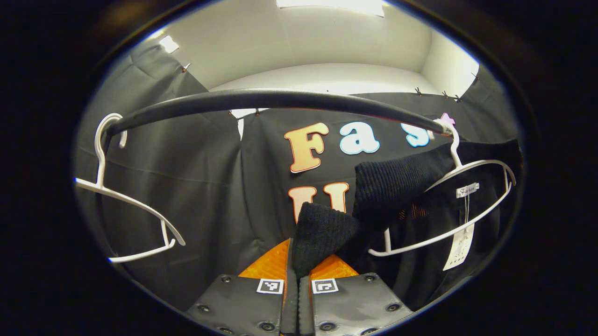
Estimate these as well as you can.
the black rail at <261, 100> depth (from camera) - 10.2 centimetres
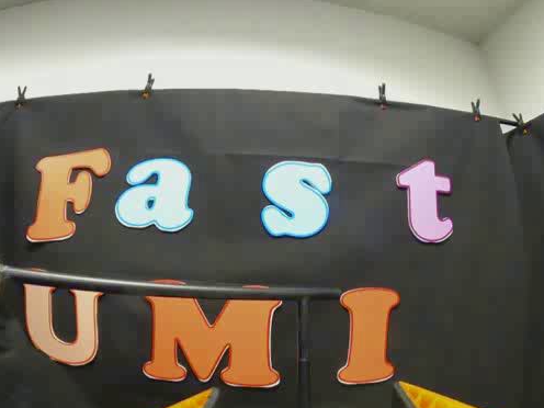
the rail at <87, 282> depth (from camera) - 34.4 centimetres
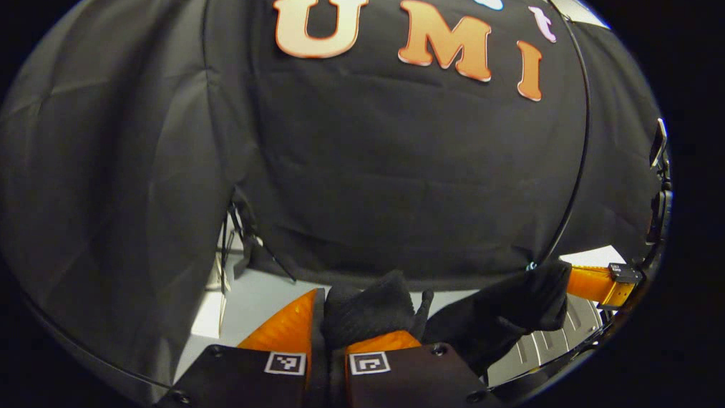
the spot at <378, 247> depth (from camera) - 105.1 centimetres
